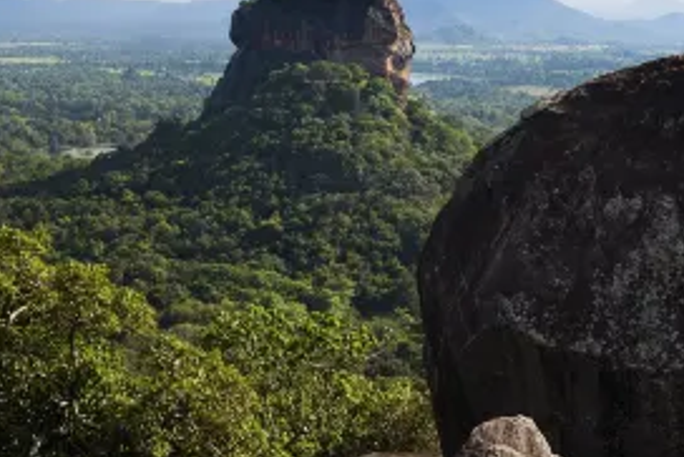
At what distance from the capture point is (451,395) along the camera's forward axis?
13.5 m

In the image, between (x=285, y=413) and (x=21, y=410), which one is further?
(x=285, y=413)

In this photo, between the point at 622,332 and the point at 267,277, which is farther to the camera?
the point at 267,277

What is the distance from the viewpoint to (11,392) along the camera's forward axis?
14526 mm

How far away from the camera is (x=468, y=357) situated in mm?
12873

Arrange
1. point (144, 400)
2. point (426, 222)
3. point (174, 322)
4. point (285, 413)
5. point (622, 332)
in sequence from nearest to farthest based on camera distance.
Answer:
1. point (622, 332)
2. point (144, 400)
3. point (285, 413)
4. point (174, 322)
5. point (426, 222)

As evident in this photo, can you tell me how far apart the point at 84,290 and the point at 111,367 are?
1.47 m

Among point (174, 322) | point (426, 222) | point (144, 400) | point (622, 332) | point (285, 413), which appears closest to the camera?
point (622, 332)

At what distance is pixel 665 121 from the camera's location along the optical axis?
12775 mm

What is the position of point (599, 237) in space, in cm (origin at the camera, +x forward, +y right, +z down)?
(1231, 332, 11)

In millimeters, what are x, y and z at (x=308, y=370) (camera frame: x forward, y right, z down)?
(23804, -924, 3660)

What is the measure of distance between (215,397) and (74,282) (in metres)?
3.18

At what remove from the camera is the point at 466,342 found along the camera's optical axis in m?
12.9

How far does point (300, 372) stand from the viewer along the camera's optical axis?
23.6 metres

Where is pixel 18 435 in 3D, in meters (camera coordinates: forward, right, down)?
(14.27, -5.15, 3.30)

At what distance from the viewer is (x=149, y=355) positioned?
48.7 feet

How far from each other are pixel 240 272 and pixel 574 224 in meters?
56.5

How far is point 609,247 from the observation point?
12225mm

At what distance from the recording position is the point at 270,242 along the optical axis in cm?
7560

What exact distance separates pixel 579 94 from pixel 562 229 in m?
2.38

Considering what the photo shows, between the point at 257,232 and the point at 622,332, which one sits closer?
the point at 622,332

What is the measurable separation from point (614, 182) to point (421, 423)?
41.0 feet

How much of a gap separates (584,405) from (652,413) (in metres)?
0.79
